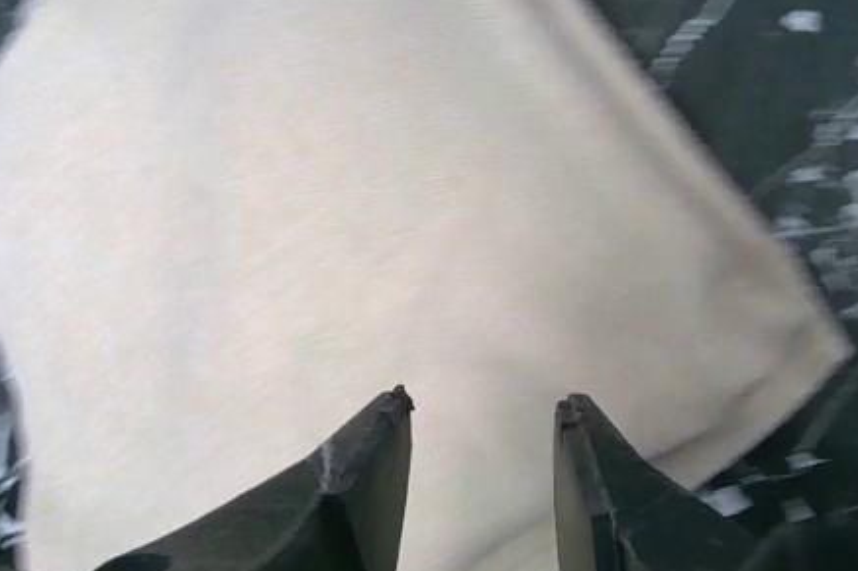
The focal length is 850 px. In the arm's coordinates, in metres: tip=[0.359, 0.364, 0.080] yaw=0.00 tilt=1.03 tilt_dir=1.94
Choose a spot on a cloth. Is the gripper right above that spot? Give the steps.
Cloth: pixel (330, 179)
Going straight down, the gripper lands at: (607, 396)
Gap right in the picture ≈ -0.080 m
Gap up in the picture ≈ 0.059 m
Picture right, in the arm's axes = (cos(yaw), sin(yaw)) = (cos(0.00), sin(0.00)) = (1.000, 0.000)
Picture up, in the arm's axes = (-sin(yaw), cos(yaw)) = (0.000, 1.000)
Move = gap right * picture right + gap up * picture up = -0.080 * (1.000, 0.000) + 0.059 * (0.000, 1.000) = (-0.080, 0.059) m
Goal = tip + move = (0.359, 0.364) + (-0.080, 0.059) = (0.279, 0.423) m
Length of the move = sqrt((-0.080)^2 + 0.059^2) = 0.099 m
Lined up (within 0.02 m)? 0.099 >= 0.02, so no
